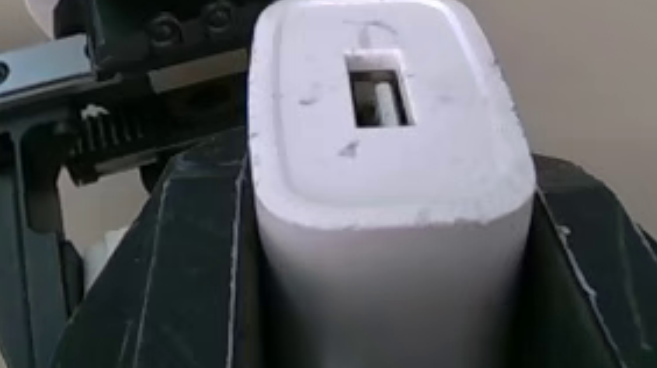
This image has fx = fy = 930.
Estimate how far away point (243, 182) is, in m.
0.078
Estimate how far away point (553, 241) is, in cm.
7.2
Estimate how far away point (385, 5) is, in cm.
9.5
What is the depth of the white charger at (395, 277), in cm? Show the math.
Real span ≈ 1.9 cm
Edges: (269, 286), (518, 269)
Span in pixels = √((518 - 269)² + (286 - 269)²) = 250 px
Depth = focal length · real span / span in pixels = 930 · 1.9 / 250 = 7.1 cm
